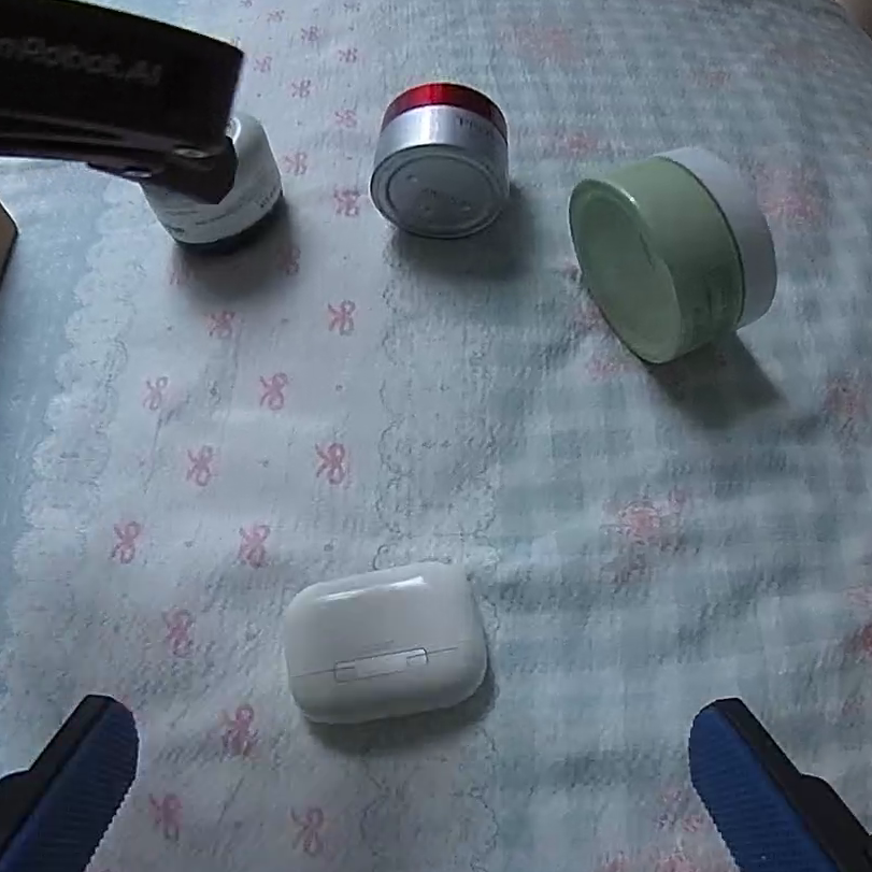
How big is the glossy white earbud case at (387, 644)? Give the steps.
Physical span ≈ 5.9 cm
Edges: (285, 663), (483, 627)
Apparent span = √((483 − 285)² + (663 − 627)²) = 201 px
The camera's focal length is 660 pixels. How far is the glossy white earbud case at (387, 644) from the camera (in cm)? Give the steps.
Distance = focal length × physical span ÷ apparent span = 660 × 5.9 ÷ 201 = 19.4 cm
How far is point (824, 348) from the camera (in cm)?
21.1
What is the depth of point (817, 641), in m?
0.178
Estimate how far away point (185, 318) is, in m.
0.249
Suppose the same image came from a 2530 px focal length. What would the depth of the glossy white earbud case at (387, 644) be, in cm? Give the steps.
Distance = focal length × physical span ÷ apparent span = 2530 × 5.9 ÷ 201 = 74.3 cm
